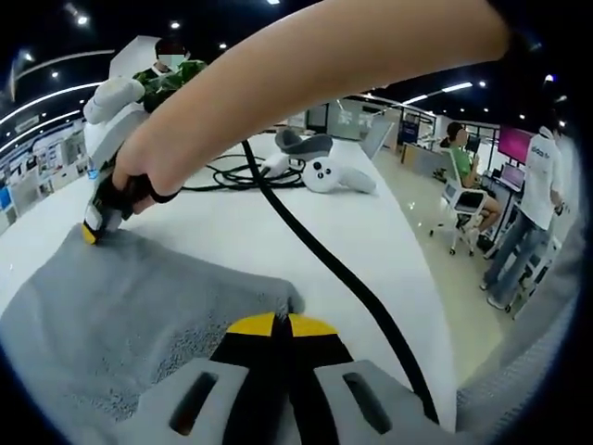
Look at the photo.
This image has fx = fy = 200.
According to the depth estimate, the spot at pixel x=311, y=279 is 0.16 m from the camera.
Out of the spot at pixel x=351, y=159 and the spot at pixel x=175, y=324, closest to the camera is the spot at pixel x=175, y=324.
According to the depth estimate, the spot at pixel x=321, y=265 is 0.18 m from the camera.
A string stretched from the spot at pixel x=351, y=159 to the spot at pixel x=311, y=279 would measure 0.58 m.
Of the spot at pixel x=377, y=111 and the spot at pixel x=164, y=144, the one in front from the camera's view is the spot at pixel x=164, y=144.
